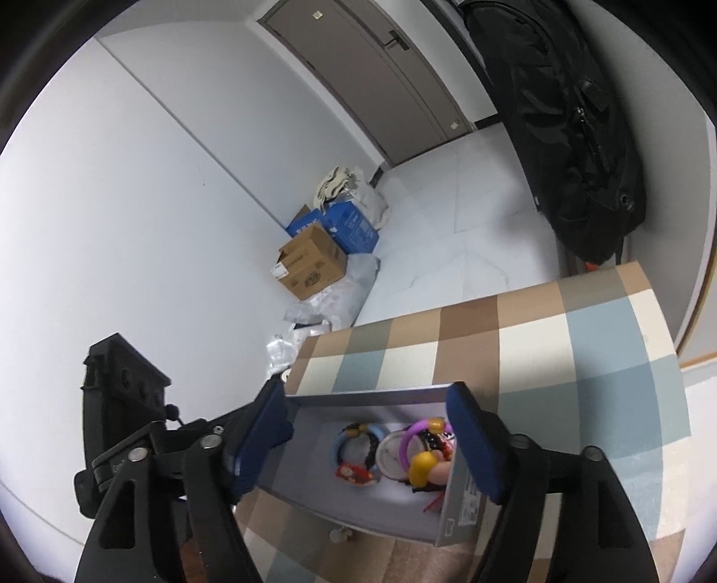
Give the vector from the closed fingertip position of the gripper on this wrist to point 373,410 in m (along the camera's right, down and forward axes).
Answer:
(0.005, 0.044, 0.087)

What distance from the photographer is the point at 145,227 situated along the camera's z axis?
767 mm

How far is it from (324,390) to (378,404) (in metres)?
0.13

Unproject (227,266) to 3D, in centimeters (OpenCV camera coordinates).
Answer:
(-58.2, -19.1, 104.8)

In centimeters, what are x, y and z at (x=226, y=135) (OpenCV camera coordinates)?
(-72.6, -91.4, 108.8)

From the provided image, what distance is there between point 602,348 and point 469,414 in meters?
0.15

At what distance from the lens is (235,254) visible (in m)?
1.08

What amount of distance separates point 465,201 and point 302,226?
0.80m

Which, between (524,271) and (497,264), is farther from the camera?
(497,264)

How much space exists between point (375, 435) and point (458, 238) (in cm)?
99.0

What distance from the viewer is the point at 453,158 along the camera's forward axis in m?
1.62

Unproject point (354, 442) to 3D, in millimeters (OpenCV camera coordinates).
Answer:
(-11, 121, 236)

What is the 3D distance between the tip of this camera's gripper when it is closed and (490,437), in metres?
0.07

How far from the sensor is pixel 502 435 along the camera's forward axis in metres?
0.07

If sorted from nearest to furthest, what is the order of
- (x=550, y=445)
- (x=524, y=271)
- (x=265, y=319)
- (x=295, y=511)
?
1. (x=550, y=445)
2. (x=295, y=511)
3. (x=524, y=271)
4. (x=265, y=319)

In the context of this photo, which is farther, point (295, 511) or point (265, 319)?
point (265, 319)

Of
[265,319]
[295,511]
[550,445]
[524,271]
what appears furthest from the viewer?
[265,319]

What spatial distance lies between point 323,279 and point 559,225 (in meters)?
0.95

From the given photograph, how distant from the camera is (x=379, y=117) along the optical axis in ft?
6.27

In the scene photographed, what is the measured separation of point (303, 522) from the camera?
0.20m

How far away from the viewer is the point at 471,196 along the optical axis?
1189 mm

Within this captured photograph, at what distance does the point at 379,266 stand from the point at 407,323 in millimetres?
995

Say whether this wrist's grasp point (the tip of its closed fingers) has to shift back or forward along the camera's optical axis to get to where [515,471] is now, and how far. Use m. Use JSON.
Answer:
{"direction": "back", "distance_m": 0.069}

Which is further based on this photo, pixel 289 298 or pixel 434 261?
pixel 289 298

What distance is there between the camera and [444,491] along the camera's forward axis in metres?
0.16

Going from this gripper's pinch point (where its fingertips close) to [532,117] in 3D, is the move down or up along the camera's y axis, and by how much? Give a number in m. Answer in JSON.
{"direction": "up", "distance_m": 0.260}

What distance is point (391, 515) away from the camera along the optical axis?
169mm
